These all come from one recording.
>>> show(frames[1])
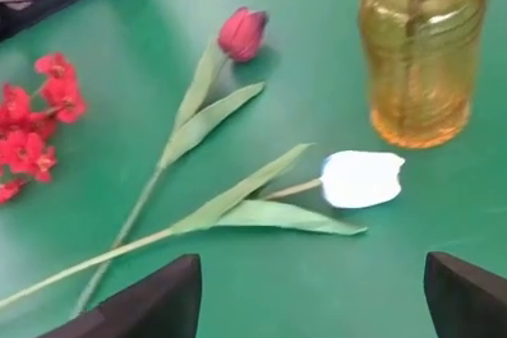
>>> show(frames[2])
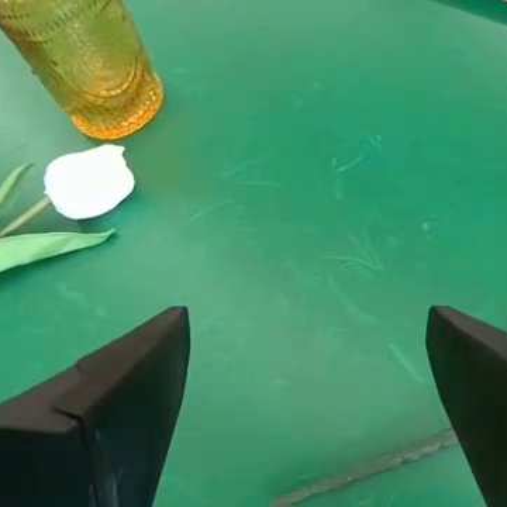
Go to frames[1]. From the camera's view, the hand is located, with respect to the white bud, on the left.
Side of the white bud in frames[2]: left.
